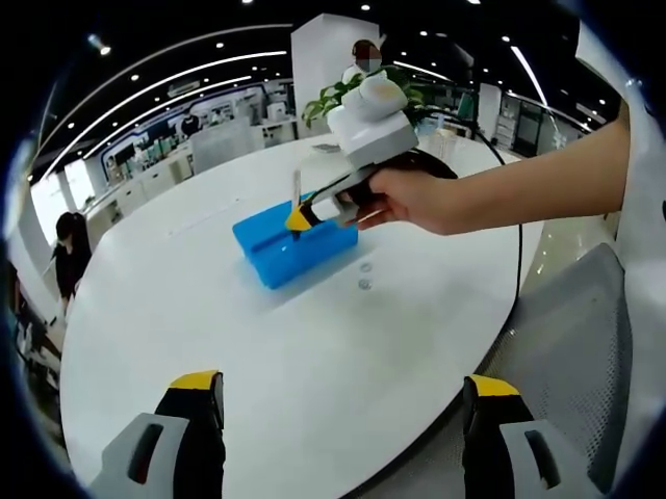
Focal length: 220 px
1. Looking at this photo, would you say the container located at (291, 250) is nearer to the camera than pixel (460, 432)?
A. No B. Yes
A.
